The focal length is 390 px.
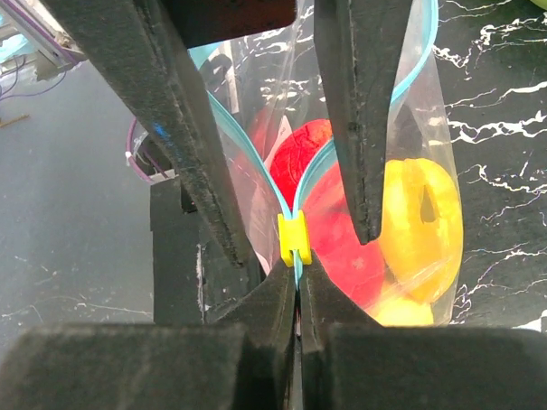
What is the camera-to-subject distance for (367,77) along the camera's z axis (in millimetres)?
90

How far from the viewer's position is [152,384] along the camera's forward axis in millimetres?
32

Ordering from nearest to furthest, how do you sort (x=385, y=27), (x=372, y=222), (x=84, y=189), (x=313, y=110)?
1. (x=385, y=27)
2. (x=372, y=222)
3. (x=313, y=110)
4. (x=84, y=189)

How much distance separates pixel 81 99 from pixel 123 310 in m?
0.365

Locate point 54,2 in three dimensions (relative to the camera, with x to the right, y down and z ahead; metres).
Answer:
(-0.041, -0.038, 0.077)

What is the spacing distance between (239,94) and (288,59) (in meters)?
0.080

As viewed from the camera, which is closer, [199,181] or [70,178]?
[199,181]

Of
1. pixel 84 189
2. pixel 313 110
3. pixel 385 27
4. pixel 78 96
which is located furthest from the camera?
pixel 78 96

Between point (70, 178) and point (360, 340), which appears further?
point (70, 178)

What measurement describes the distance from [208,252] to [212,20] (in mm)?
321

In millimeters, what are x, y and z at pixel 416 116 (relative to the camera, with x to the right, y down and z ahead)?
(155, -95, 413)

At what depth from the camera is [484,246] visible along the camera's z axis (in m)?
0.331

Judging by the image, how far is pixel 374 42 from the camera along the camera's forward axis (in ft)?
0.283

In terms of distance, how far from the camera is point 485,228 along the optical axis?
1.105 feet

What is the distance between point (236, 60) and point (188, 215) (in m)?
0.237

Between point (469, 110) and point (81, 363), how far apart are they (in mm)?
437

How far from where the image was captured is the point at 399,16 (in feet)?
0.276

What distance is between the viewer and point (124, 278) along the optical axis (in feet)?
1.459

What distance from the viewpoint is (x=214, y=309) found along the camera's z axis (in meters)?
0.393

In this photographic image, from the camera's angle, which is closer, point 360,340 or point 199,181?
point 360,340

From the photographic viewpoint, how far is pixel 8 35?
0.645 metres

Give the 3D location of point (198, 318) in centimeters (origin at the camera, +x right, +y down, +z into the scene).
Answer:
(-7.3, 11.2, 39.3)

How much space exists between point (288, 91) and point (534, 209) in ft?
0.993
